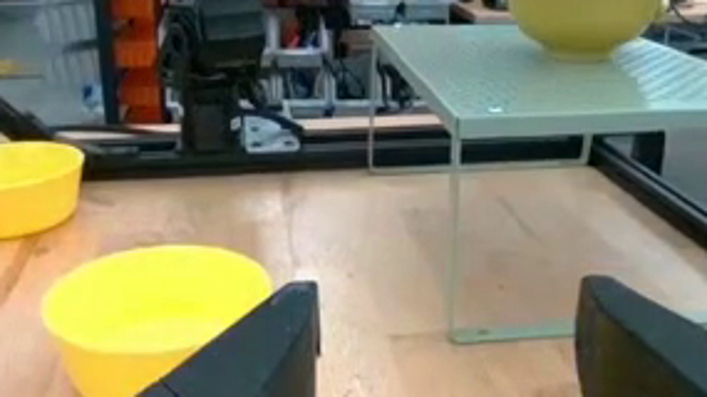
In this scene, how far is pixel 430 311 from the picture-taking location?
0.508 metres

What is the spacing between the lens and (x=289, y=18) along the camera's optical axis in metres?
2.339

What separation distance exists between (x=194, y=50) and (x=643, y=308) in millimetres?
654

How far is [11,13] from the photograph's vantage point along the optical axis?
5.097 m

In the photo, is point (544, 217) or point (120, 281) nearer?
point (120, 281)

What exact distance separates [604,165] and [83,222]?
1.565 ft

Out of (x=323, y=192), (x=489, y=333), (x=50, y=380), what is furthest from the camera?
(x=323, y=192)

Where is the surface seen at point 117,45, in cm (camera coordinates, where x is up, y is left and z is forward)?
(51.3, 79.1, 268.4)

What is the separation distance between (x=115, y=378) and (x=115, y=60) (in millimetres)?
2467

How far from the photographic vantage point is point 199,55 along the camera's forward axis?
70.4 cm

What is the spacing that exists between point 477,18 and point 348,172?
1.608 metres

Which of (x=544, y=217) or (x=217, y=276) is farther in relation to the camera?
(x=544, y=217)

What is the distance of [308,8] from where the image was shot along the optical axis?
232.8cm

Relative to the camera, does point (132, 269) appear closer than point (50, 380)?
No

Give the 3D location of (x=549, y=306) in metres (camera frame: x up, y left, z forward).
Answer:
(-0.069, -0.125, 0.514)

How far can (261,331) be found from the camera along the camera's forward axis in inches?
3.44

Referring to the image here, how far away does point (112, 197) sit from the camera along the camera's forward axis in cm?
70.0

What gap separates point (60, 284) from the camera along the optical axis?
1.461 ft

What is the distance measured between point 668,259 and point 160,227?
387 mm

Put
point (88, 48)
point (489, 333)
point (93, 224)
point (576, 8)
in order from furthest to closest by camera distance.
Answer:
point (88, 48)
point (93, 224)
point (576, 8)
point (489, 333)

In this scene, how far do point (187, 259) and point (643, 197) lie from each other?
0.404m

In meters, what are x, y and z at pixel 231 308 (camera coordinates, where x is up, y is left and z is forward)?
(-0.065, 0.072, 0.477)

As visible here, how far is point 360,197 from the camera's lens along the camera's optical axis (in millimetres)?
701
